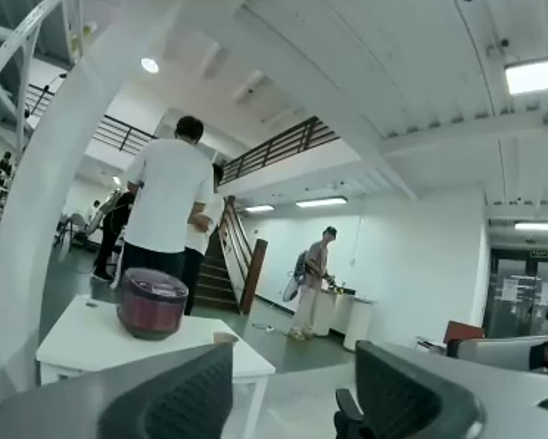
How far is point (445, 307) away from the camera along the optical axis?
2.149 meters

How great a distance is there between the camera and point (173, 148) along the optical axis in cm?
136.9

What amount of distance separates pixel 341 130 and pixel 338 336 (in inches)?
119.44

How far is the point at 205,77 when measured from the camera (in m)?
6.103

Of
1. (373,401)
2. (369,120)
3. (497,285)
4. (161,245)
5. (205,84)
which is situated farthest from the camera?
(205,84)

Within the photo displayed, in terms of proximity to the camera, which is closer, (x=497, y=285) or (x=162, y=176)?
(x=162, y=176)

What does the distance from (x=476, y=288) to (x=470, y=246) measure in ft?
1.725

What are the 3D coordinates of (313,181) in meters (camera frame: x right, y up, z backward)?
(0.636, 0.626, -3.596)

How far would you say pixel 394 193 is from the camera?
3.319 m

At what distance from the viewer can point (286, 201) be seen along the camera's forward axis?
540.1cm

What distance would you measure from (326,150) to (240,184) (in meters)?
2.672

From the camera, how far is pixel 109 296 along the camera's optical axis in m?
2.423

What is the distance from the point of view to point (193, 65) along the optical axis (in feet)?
18.730

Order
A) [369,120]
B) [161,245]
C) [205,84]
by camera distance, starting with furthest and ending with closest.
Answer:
[205,84] → [369,120] → [161,245]

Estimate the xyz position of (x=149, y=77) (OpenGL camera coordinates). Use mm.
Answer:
(-3625, 4123, -5505)

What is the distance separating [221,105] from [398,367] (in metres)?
7.680

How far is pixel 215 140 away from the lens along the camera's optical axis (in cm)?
690.6

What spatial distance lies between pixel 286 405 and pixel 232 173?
586.9 cm

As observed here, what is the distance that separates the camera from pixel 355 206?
388.6 centimetres

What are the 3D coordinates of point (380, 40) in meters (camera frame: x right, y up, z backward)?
(0.749, 1.348, -1.296)

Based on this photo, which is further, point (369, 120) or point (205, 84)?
point (205, 84)

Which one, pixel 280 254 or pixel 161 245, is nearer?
pixel 161 245

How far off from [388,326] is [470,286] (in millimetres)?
1231
